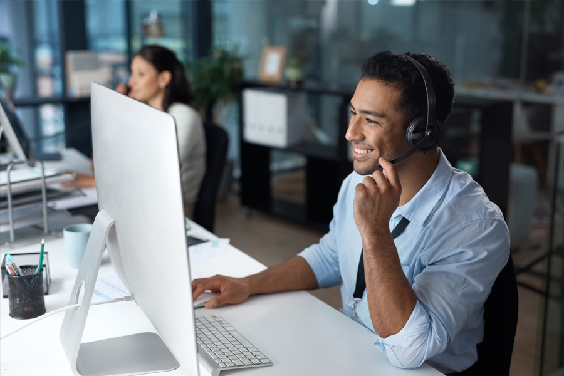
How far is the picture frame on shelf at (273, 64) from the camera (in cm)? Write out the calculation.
Opposite edges: (274, 46), (269, 82)
True span across the line of sight ≈ 26.8 cm
Span in the image = √((274 − 269)² + (82 − 46)²) = 36 px
Focal length ≈ 590 px
Distance from the camera = focal length × true span ÷ span in the image = 590 × 26.8 ÷ 36 = 439.2 cm
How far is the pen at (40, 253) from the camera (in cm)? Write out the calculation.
Opposite edges: (44, 239), (38, 273)
True span across the line of sight ≈ 8.0 cm
Span in the image = √((44 − 38)² + (273 − 239)²) = 35 px
Distance from the camera = focal length × true span ÷ span in the image = 590 × 8.0 ÷ 35 = 134.9 cm
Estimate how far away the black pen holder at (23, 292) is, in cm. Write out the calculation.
Opposite edges: (24, 275), (28, 319)
True span across the line of sight ≈ 9.9 cm
Span in the image = √((28 − 24)² + (319 − 275)²) = 44 px
Distance from the camera = focal length × true span ÷ span in the image = 590 × 9.9 ÷ 44 = 132.8 cm
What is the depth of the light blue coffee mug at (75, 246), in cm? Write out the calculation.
Opposite edges: (88, 223), (74, 269)
True span across the line of sight ≈ 13.3 cm
Span in the image = √((88 − 74)² + (269 − 223)²) = 48 px
Distance from the camera = focal length × true span ÷ span in the image = 590 × 13.3 ÷ 48 = 163.5 cm
